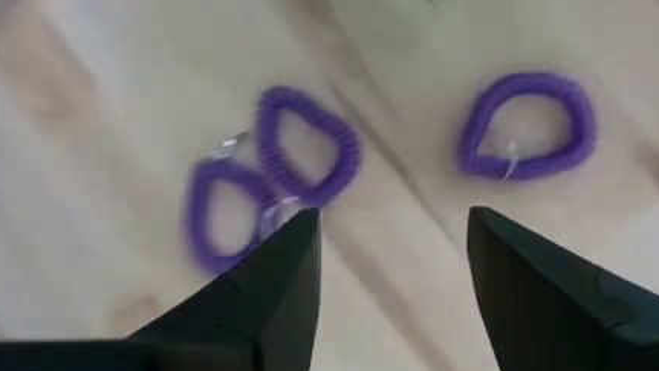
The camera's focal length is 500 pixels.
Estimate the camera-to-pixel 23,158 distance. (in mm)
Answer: 260mm
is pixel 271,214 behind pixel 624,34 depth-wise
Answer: yes
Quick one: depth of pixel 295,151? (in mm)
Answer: 222mm
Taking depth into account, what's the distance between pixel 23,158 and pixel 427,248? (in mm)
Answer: 207mm
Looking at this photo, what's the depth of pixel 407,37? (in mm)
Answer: 202mm
